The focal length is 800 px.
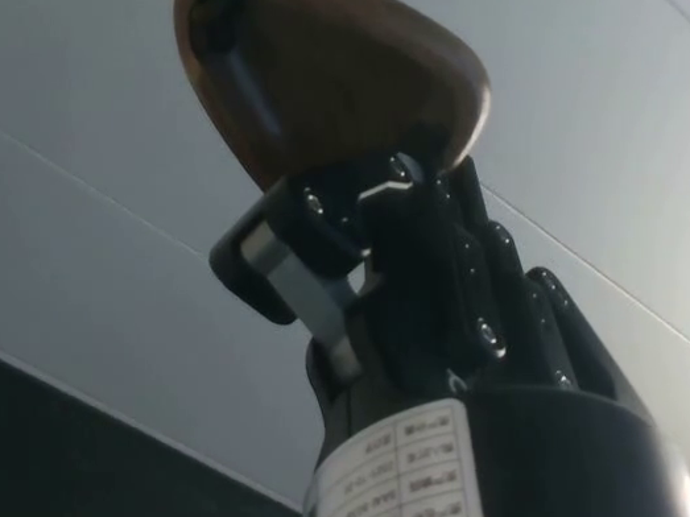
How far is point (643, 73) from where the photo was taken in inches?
45.89

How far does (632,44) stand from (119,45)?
2.334 feet

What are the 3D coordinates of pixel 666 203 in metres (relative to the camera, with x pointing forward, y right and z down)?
(1.286, 0.506, -0.086)

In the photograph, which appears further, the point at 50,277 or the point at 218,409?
the point at 218,409

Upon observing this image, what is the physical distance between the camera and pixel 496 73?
1.163 metres

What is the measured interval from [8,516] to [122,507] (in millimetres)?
193

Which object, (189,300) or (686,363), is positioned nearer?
(189,300)

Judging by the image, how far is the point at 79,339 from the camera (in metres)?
1.369

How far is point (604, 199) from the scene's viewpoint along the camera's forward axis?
1.278 m

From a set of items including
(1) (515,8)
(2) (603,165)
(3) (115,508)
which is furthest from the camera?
(3) (115,508)

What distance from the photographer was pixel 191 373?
141.2 cm

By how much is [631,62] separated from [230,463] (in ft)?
3.246

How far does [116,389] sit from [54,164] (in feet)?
1.457

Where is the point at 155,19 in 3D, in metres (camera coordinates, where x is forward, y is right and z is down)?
(1.100, -0.259, -0.326)

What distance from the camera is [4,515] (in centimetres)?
137.3

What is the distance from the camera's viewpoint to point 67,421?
144.5 cm

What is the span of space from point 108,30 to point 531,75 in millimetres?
593

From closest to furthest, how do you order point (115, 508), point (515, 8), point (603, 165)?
point (515, 8), point (603, 165), point (115, 508)

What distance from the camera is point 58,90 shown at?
1.128 metres

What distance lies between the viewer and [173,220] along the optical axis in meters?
1.246

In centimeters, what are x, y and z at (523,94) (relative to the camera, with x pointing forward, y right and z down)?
(118.1, 25.8, -23.8)

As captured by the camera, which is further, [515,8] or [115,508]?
[115,508]

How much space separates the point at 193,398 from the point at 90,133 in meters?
0.525
